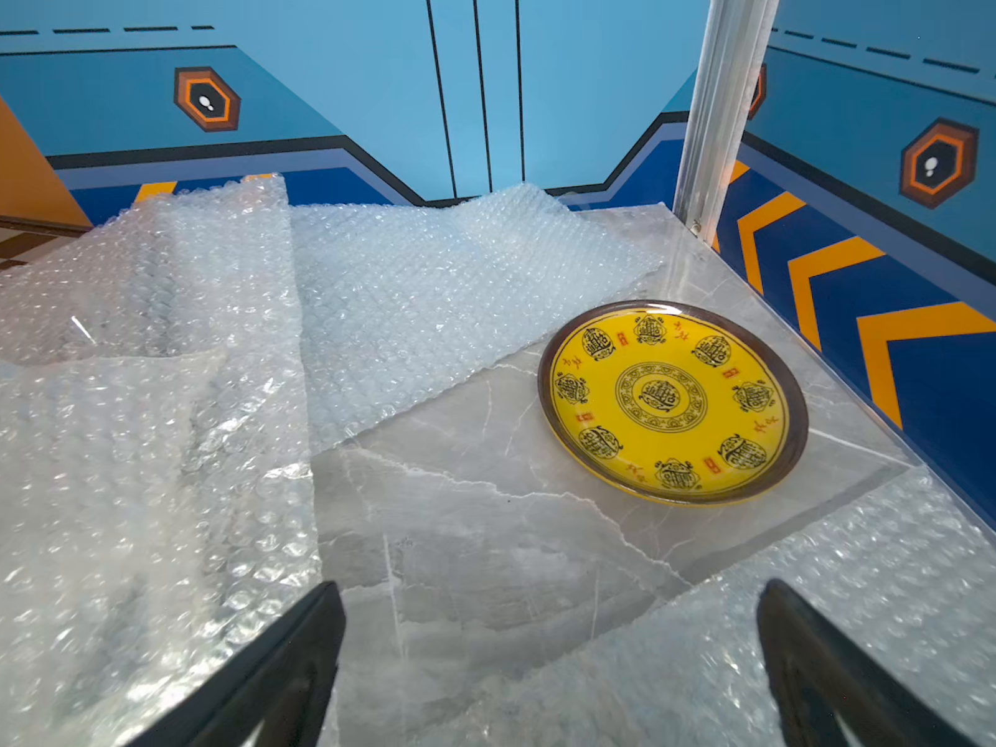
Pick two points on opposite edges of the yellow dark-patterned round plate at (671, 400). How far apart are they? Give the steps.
Real size ≈ 15.6 cm
Edge pixels: (539, 369), (807, 436)
Apparent size = sqrt((807 - 539)^2 + (436 - 369)^2) = 276 px
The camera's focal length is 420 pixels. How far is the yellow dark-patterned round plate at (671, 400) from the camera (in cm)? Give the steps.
Depth = focal length * real size / apparent size = 420 * 15.6 / 276 = 23.7 cm
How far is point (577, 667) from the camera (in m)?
0.160
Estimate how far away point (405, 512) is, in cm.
21.2
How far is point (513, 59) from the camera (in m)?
0.377
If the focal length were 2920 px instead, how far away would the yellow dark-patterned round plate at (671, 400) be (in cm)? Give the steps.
Depth = focal length * real size / apparent size = 2920 * 15.6 / 276 = 165.0 cm
